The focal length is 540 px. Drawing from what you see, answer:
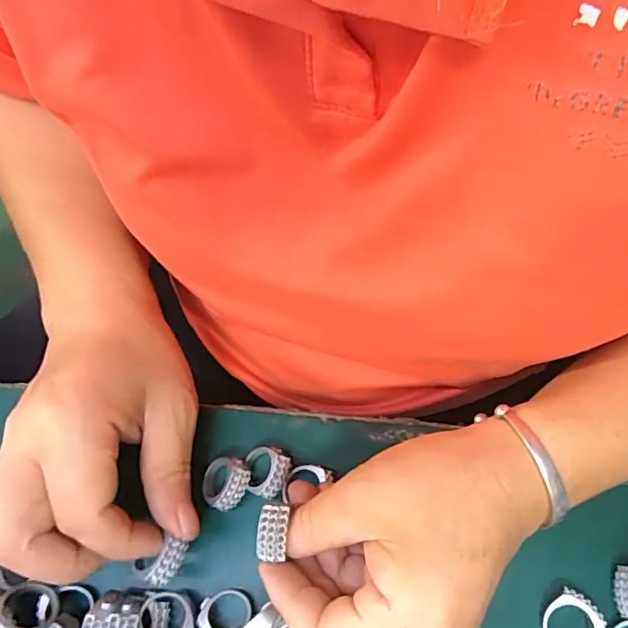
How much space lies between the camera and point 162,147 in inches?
8.58

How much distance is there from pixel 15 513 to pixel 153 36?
174mm

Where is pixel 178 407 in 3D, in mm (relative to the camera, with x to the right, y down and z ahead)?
(-58, 41, 240)

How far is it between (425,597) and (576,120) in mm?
150

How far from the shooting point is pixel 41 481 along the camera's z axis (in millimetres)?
210

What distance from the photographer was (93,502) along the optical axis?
0.666ft

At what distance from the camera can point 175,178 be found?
0.225 metres

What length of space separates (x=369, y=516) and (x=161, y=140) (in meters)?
0.160

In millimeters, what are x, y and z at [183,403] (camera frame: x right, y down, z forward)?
(-56, 40, 241)

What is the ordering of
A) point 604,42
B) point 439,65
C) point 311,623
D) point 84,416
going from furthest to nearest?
point 84,416 > point 311,623 > point 439,65 > point 604,42

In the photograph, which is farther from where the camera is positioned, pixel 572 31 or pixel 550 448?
pixel 550 448

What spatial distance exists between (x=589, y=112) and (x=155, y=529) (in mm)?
215

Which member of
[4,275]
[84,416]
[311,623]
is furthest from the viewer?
[4,275]

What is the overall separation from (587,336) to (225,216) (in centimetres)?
15.3

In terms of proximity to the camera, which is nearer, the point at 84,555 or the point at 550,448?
the point at 550,448

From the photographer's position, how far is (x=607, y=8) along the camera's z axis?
129mm

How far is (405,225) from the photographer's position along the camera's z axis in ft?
0.651

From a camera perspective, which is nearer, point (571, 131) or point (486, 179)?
point (571, 131)

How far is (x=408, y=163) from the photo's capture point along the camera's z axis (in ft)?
0.612

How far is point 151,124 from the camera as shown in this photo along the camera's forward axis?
0.213 meters

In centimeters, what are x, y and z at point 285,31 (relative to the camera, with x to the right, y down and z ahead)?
(-0.8, -8.7, 17.5)

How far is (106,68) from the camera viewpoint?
0.203 metres

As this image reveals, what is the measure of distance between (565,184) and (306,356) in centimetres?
15.5
